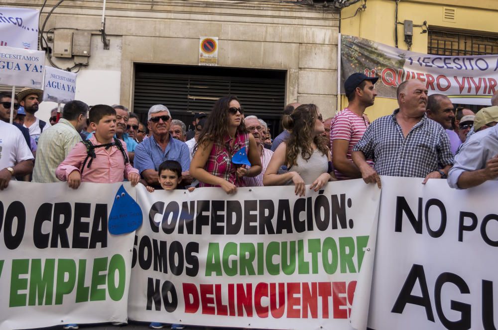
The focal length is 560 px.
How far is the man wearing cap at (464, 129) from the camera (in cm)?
674.2
